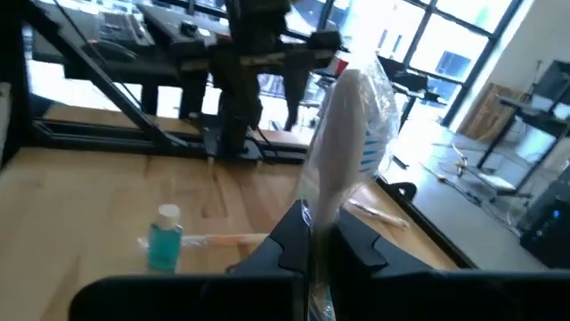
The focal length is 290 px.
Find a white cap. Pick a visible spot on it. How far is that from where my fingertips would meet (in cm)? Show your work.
Where the fingertips would meet: at (318, 209), depth ≈ 10.9 cm
White cap: at (169, 210), depth ≈ 32.3 cm
Forward = object depth - fingertip depth = 32.3 - 10.9 = 21.4 cm
Right of the fingertips ≈ -14.7 cm
Down from the fingertips ≈ 3.9 cm
Straight-line distance = sqrt(forward^2 + right^2 + down^2) = sqrt(21.4^2 + (-14.7)^2 + 3.9^2) = 26.3 cm
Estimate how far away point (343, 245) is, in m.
0.07
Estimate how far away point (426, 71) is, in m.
4.41
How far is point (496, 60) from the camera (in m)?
4.29
